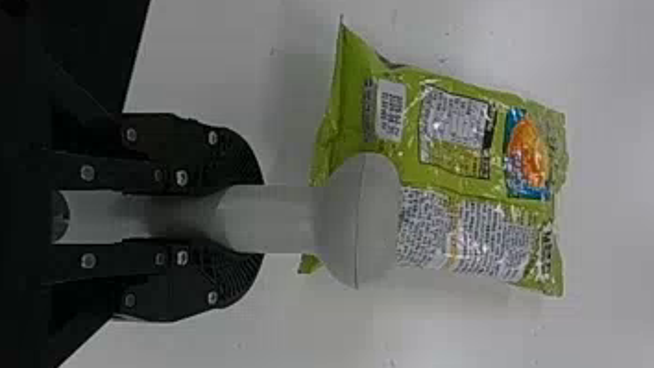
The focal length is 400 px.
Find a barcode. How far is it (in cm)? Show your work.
Location: (390, 119)
Edges: (389, 139), (392, 83)
Apparent size = sqrt((392 - 389)^2 + (139 - 83)^2) = 56 px
Real size: about 3.8 cm
Distance = focal length * real size / apparent size = 400 * 3.8 / 56 = 27.1 cm
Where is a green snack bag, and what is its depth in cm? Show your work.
Location: (472, 141)
Edges: (429, 267), (467, 84)
Apparent size = sqrt((467 - 429)^2 + (267 - 84)^2) = 187 px
Real size: about 13.5 cm
Distance = focal length * real size / apparent size = 400 * 13.5 / 187 = 28.9 cm
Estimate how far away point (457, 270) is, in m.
0.286
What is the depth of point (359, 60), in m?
0.266
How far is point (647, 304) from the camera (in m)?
0.472
